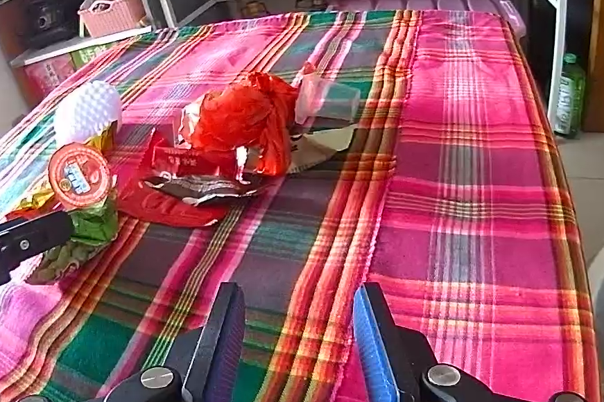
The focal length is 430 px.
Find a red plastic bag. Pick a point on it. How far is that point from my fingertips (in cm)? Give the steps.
Where the fingertips would meet: at (298, 308), depth ≈ 12.9 cm
Red plastic bag: at (254, 110), depth ≈ 25.1 cm
Ahead = object depth − fingertip depth = 25.1 − 12.9 = 12.2 cm
Right of the fingertips ≈ -2.5 cm
Down from the fingertips ≈ -8.4 cm
Straight-line distance = √(ahead² + right² + down²) = √(12.2² + (-2.5)² + (-8.4)²) = 15.0 cm
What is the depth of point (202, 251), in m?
0.24
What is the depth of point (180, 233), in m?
0.25
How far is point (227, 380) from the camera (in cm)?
8.8
